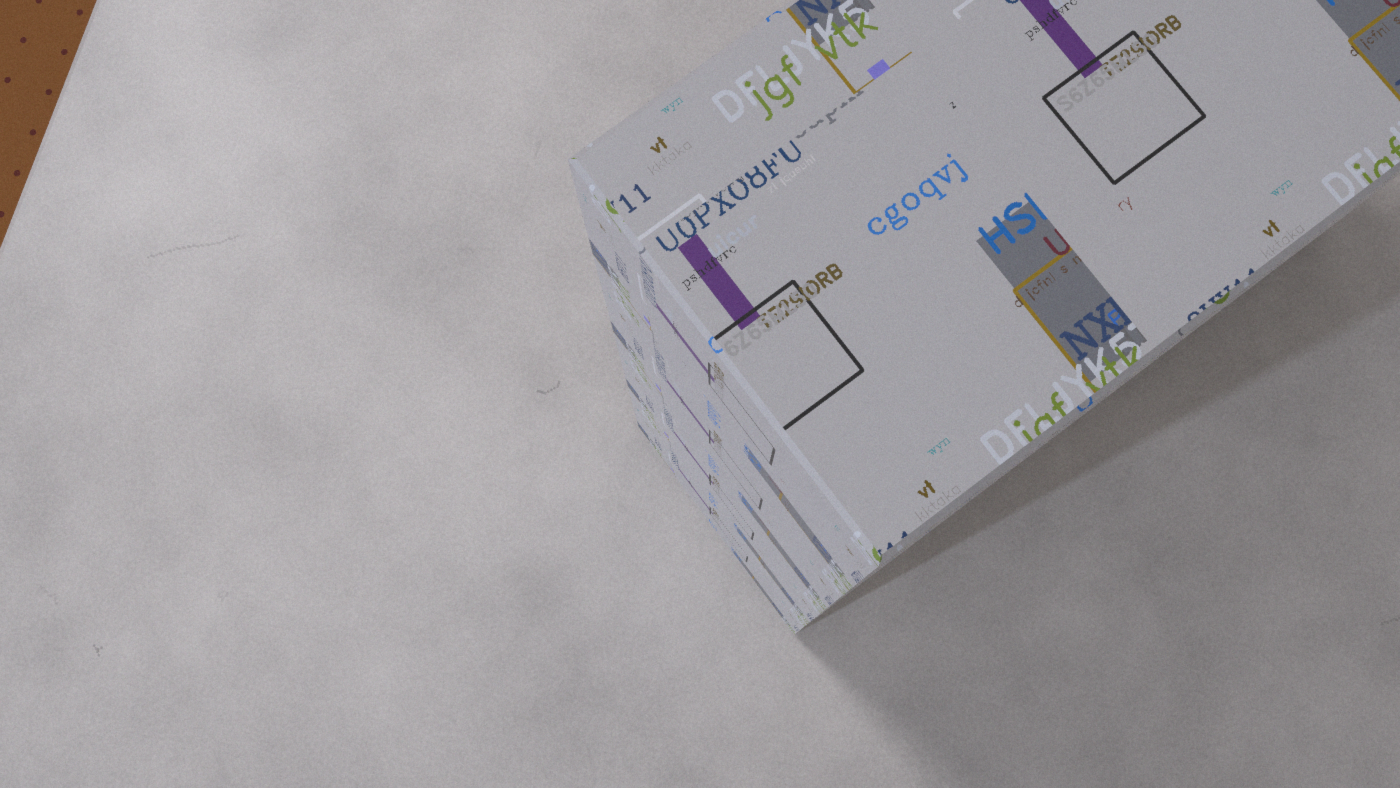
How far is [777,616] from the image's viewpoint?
1.260 feet

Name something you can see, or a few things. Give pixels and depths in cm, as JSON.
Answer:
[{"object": "box", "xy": [954, 240], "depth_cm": 19.5}]

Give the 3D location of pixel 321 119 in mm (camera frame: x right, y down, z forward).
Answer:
(-92, -67, 406)

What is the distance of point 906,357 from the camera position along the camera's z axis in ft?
0.63

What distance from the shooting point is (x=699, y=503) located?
37.6 cm

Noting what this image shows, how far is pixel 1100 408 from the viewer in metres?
0.39

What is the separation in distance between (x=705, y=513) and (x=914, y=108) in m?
0.19

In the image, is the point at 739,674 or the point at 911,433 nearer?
the point at 911,433

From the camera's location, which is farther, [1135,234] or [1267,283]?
[1267,283]

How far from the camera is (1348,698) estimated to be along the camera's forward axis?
380mm

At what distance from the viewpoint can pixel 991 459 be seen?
0.19 m

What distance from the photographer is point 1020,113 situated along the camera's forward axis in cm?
19.7

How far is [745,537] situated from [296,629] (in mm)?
120

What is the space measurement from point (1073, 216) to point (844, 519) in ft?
0.15

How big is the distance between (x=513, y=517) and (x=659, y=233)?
20.3 centimetres

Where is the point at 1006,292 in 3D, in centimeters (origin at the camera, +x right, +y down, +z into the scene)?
(3.5, -1.2, 19.3)

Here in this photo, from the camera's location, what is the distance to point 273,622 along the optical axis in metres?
0.39

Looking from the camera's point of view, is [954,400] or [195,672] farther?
[195,672]
